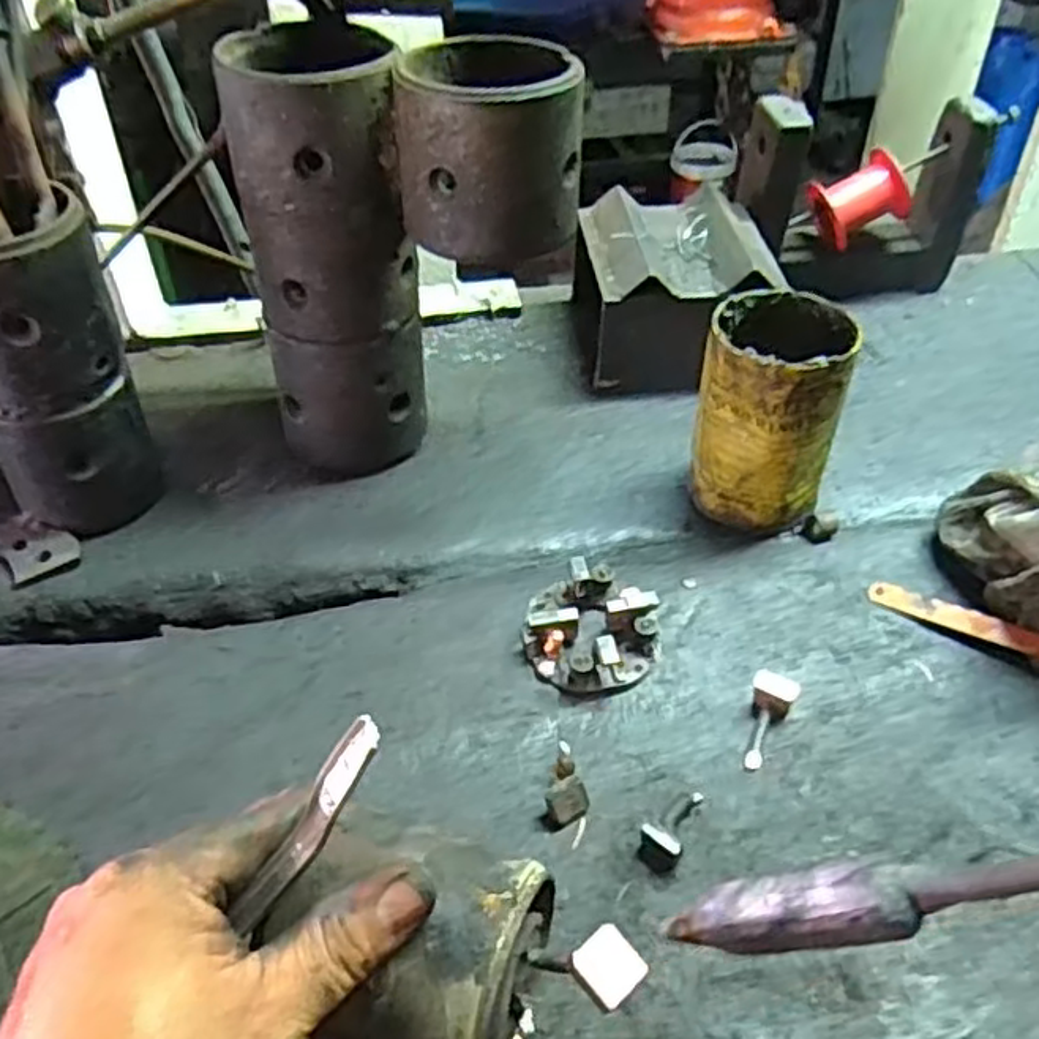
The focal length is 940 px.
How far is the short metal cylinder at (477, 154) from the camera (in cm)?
46.3
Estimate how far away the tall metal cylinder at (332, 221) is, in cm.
52.6
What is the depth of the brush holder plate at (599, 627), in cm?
48.0
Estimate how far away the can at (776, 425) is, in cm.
52.7
